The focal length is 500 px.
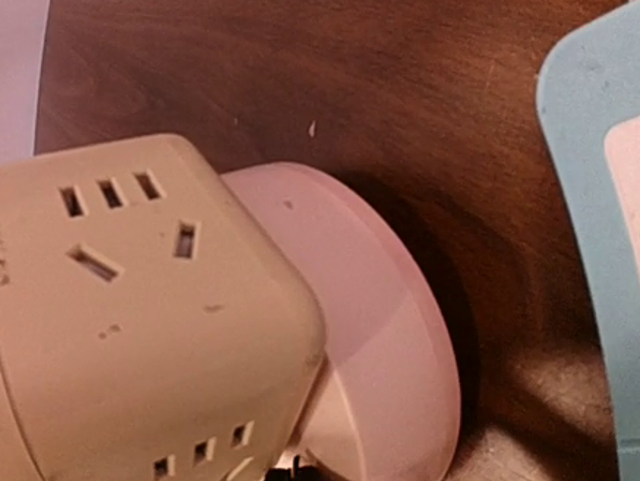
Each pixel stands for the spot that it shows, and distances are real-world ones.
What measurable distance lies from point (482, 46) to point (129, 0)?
0.669 feet

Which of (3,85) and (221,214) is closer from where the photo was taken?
(221,214)

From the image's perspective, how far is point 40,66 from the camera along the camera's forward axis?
0.389 metres

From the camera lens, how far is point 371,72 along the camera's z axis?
0.121 metres

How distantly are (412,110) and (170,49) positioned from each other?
129mm

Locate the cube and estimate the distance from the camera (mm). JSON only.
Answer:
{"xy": [100, 330], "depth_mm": 53}

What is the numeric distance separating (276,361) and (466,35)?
8.1cm

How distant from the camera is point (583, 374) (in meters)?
0.089

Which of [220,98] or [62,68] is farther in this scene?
[62,68]

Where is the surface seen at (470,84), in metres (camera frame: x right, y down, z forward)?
(0.033, -0.034, 0.102)

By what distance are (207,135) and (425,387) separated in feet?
0.423

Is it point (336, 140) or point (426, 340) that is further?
point (336, 140)

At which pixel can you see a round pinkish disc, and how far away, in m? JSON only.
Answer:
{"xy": [393, 345], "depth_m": 0.085}

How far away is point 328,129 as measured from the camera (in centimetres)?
13.4

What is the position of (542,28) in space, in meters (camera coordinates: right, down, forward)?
(0.046, -0.042, 0.088)

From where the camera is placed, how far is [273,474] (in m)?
0.086

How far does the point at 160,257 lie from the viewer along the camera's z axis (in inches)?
2.53

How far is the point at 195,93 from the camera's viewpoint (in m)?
0.183

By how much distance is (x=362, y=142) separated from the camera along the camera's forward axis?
0.413 feet
